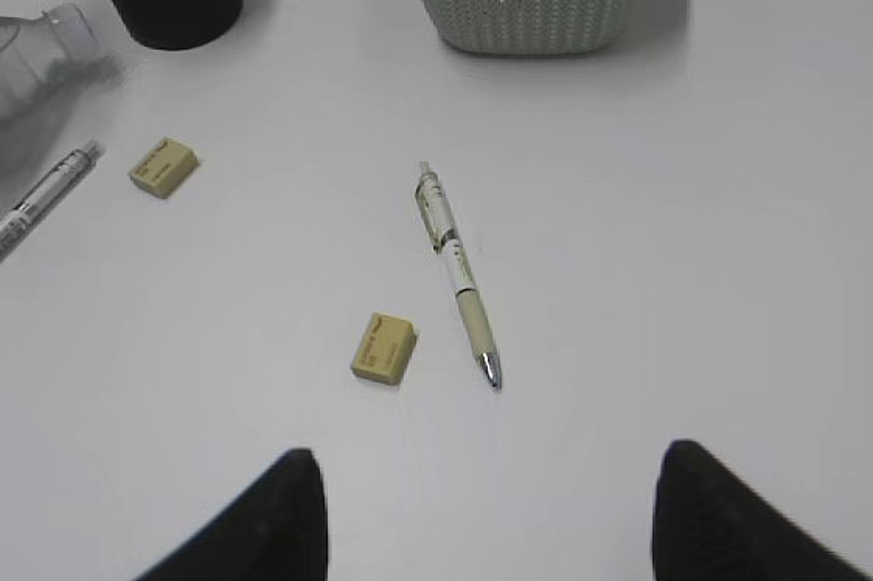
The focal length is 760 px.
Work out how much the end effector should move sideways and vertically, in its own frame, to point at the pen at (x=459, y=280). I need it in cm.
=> Aligning the claw with the pen at (x=459, y=280) in the gripper's own frame takes 1.2 centimetres to the left and 5.9 centimetres down.
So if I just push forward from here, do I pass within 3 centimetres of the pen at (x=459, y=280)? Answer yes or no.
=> No.
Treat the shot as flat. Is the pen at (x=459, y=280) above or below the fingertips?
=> The pen at (x=459, y=280) appears above the fingertips in the shot.
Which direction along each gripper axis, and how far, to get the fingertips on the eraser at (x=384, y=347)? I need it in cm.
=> It's 4.8 centimetres to the left, 8.1 centimetres down and 23.9 centimetres forward.
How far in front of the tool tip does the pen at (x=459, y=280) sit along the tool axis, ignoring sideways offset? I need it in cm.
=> It's 27.3 centimetres.
